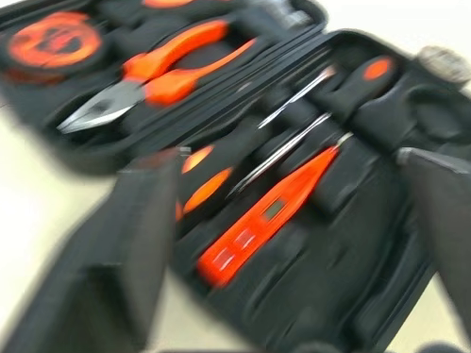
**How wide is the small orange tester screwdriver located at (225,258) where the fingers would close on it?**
17 mm wide.

